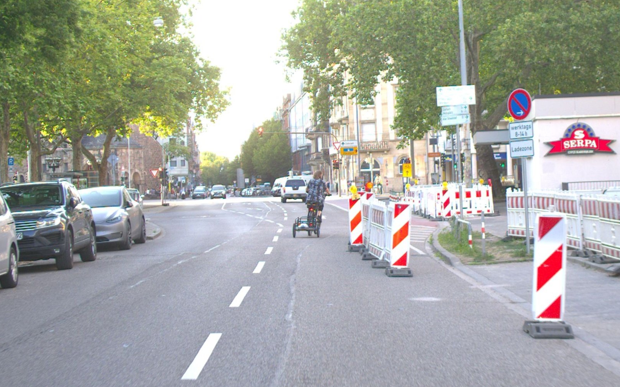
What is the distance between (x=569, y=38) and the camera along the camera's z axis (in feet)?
189

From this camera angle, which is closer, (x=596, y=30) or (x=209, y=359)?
(x=209, y=359)

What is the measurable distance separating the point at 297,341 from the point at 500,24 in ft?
178

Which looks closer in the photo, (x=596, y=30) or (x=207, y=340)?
(x=207, y=340)

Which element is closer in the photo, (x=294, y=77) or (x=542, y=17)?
(x=542, y=17)

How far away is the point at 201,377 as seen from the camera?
1015cm

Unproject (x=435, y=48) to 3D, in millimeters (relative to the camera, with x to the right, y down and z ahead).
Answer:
(5574, -6435, 58829)

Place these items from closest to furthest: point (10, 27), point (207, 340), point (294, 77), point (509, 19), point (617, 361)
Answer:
point (617, 361) < point (207, 340) < point (10, 27) < point (509, 19) < point (294, 77)

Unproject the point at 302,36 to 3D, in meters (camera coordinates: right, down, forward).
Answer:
(-0.41, -8.09, 68.47)

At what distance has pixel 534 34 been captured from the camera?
5616 centimetres

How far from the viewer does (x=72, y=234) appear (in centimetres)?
2418

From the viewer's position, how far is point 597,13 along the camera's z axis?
58735 mm

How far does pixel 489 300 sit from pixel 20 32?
66.2 feet

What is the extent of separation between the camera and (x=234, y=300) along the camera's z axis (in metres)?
16.7

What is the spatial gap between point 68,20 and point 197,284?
44.4 feet

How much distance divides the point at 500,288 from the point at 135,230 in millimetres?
15023

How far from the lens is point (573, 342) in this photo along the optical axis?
12430 millimetres

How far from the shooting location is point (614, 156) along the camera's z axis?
167ft

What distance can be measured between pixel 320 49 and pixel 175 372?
60588 mm

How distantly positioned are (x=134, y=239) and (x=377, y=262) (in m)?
9.15

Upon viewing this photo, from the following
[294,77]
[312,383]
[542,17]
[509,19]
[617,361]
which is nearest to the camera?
[312,383]

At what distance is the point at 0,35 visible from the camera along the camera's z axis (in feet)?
106

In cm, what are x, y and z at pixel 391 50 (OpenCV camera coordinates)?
(409, -718, 6658)
